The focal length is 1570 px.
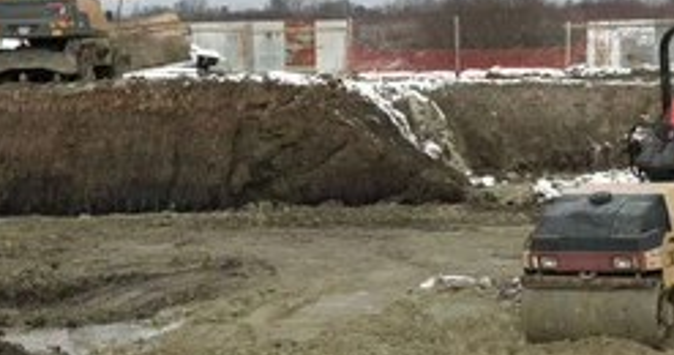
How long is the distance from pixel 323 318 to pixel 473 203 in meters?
8.94

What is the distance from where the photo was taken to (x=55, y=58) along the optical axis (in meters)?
26.7

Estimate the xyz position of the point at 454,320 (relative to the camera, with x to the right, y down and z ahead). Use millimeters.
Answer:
(942, 1150, 12570)

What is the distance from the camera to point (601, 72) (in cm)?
3250

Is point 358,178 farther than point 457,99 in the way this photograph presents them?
No

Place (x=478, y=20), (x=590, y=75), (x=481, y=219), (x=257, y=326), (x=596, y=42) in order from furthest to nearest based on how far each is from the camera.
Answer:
(x=478, y=20)
(x=596, y=42)
(x=590, y=75)
(x=481, y=219)
(x=257, y=326)

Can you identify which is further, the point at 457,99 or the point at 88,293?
the point at 457,99

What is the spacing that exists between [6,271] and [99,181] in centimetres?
618

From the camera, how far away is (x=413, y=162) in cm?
2306

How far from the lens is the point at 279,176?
22.8 meters

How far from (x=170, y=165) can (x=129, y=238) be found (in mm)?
3493

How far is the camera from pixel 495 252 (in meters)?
17.8

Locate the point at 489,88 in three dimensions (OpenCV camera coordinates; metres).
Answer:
(2.71, -1.57, 27.87)

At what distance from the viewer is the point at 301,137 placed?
22797 mm

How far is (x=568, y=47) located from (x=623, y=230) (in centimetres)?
2952

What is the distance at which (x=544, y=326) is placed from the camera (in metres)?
11.1

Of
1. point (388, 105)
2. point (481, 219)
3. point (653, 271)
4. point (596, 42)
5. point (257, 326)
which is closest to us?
point (653, 271)

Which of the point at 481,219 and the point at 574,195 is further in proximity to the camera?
the point at 481,219

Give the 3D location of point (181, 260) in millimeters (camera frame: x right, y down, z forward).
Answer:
(-1708, 917, 17359)

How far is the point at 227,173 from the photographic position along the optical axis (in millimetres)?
22758

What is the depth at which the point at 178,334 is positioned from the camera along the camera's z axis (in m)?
13.2

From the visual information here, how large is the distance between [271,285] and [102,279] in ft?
6.06

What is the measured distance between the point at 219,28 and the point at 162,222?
19.6 m
